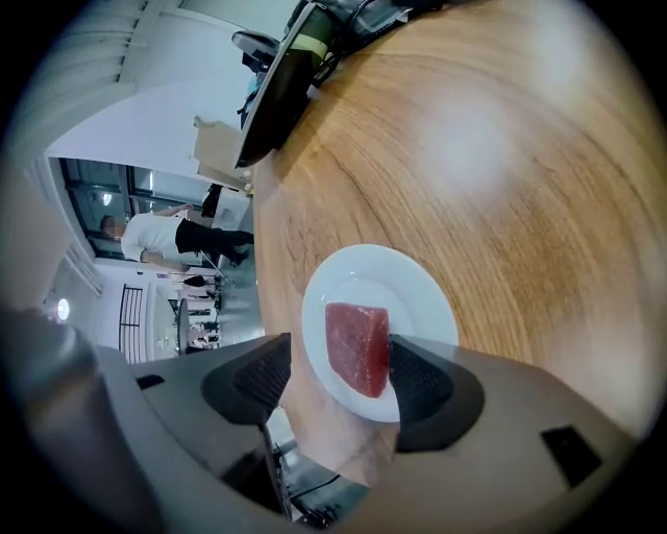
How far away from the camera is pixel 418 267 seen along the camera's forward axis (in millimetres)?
97

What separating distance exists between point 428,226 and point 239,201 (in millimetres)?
3107

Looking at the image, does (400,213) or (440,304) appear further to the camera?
(400,213)

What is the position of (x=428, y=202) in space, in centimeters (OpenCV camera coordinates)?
(6.9, -4.5, 10.4)

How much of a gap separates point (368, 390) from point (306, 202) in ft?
0.75

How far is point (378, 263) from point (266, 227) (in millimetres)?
289

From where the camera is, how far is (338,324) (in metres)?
0.12

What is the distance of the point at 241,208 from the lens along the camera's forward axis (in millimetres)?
2537

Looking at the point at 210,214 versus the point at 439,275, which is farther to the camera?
the point at 210,214

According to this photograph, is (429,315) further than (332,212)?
No

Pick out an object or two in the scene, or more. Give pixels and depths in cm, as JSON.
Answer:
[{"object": "plate", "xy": [417, 287], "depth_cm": 9.7}]

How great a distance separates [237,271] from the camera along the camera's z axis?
2702 millimetres

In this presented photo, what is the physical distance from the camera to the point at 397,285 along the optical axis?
108 millimetres

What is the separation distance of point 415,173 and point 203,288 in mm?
5320

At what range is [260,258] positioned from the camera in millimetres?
336

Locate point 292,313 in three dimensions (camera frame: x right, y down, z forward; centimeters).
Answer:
(-6.4, 7.3, 22.0)

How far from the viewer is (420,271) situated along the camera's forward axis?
9.5 cm

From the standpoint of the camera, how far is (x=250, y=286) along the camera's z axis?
2.15m
